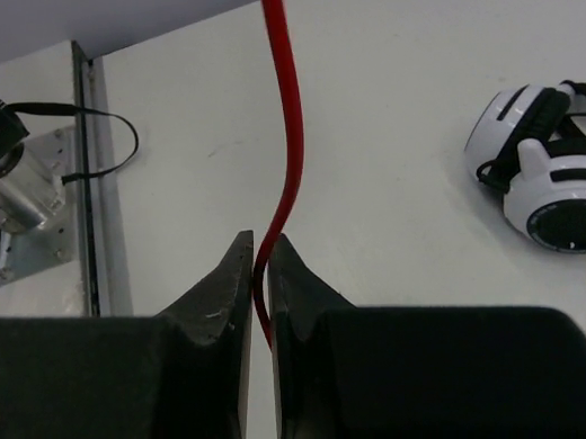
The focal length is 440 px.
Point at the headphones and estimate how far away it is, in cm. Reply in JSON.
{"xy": [559, 185], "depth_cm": 32.1}
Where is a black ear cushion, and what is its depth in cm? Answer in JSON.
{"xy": [567, 146], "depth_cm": 32.6}
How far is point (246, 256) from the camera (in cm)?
12.3
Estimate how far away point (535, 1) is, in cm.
55.7
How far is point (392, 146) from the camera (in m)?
0.470
